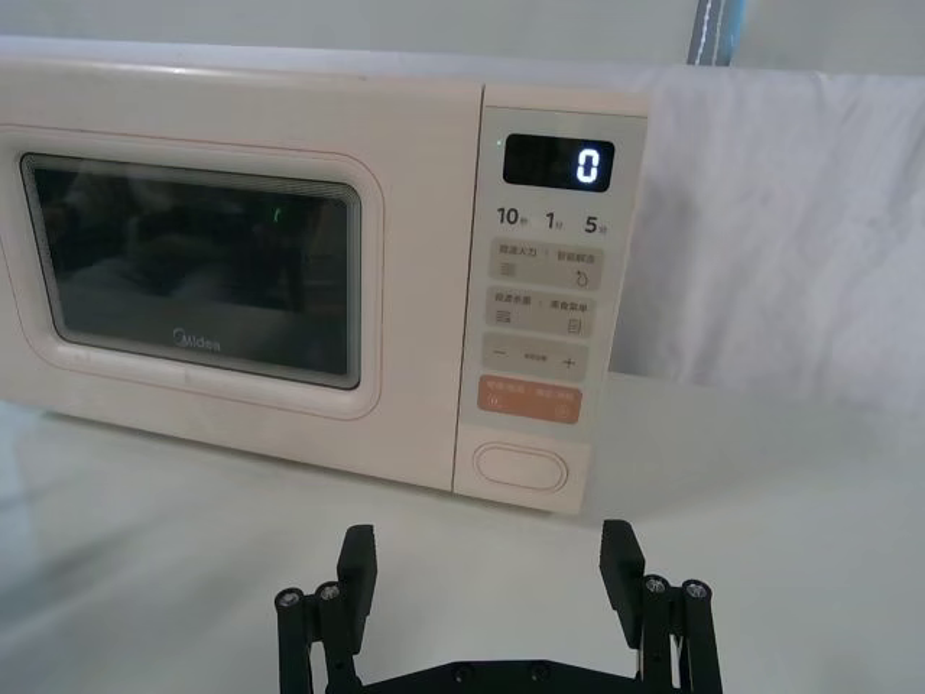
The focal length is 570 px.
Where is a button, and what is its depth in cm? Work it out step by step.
Location: (523, 464)
Edge pixels: (473, 459), (567, 475)
Size in the image = √((567 - 473)² + (475 - 459)²) = 95 px
True size ≈ 5.8 cm
Distance from the camera = focal length · true size / size in the image = 570 · 5.8 / 95 = 34.8 cm
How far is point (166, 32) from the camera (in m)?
0.80
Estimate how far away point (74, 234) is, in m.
0.36
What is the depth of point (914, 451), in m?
0.48
